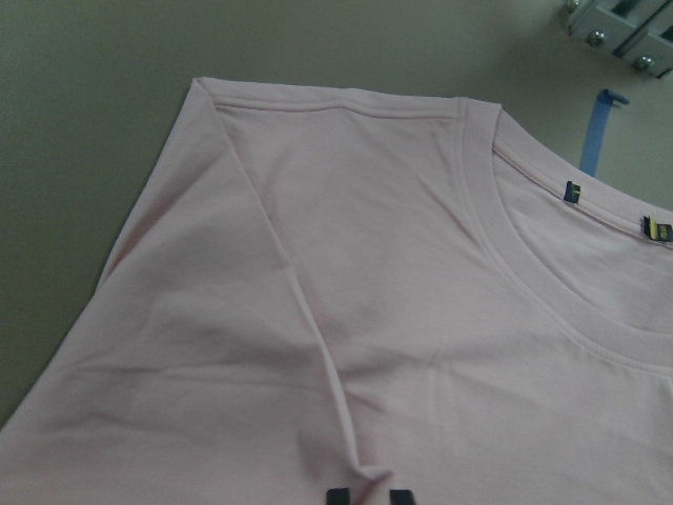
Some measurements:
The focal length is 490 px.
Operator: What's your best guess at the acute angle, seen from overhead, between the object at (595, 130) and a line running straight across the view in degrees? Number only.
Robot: 59
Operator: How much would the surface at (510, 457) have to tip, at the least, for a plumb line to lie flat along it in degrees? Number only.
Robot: 90
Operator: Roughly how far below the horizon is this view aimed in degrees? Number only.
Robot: 66
